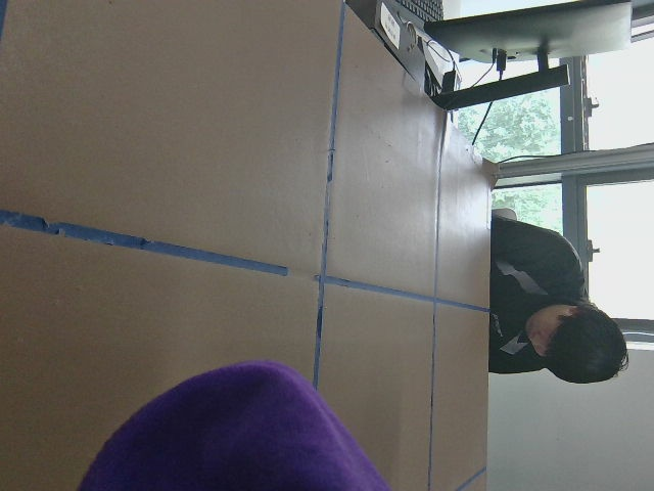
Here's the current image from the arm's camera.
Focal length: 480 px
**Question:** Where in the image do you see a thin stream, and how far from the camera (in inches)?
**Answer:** Can't see any thin stream

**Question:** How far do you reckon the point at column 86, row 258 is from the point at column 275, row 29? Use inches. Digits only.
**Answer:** 13.6

